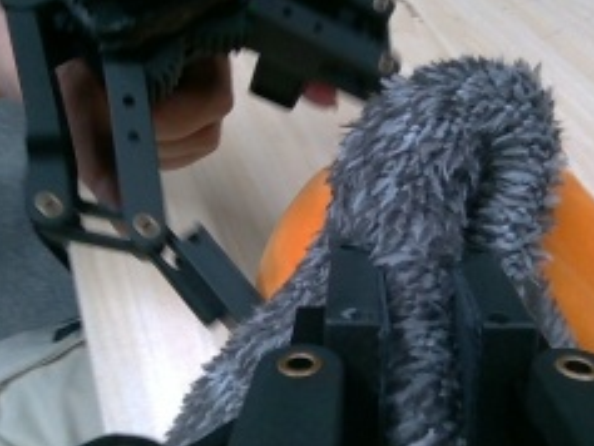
- Tell me how far it is between the grey cloth at (449, 151) and the spot at pixel (417, 206).
(A) 1.4 cm (B) 3.1 cm
- (A)
- Please compute the straight-line distance between the spot at pixel (18, 169) and the spot at pixel (439, 357).
(A) 147.9 cm (B) 297.7 cm (C) 73.5 cm (D) 599.2 cm
- (A)
- Can you see whether the spot at pixel (489, 324) or the grey cloth at (449, 151) is farther from the camera?
(A) the spot at pixel (489, 324) (B) the grey cloth at (449, 151)
- (B)
- For the spot at pixel (439, 357) and the spot at pixel (199, 337), whose distance to the camera is larger?
(A) the spot at pixel (199, 337) (B) the spot at pixel (439, 357)
- (A)
- Next, the distance between the spot at pixel (502, 231) and the spot at pixel (344, 339).
(A) 6.4 cm (B) 4.4 cm
- (B)
- Depth check: which is nearer the camera, the spot at pixel (344, 339) or the spot at pixel (417, 206)?
(A) the spot at pixel (417, 206) (B) the spot at pixel (344, 339)
- (B)
- How far from the camera would you say the spot at pixel (18, 169) is?
(A) 138.3 cm (B) 97.2 cm
- (A)
- How far is the spot at pixel (489, 324) to the spot at pixel (199, 337)?
(A) 20.6 cm (B) 14.1 cm (C) 9.6 cm (D) 6.5 cm
- (A)
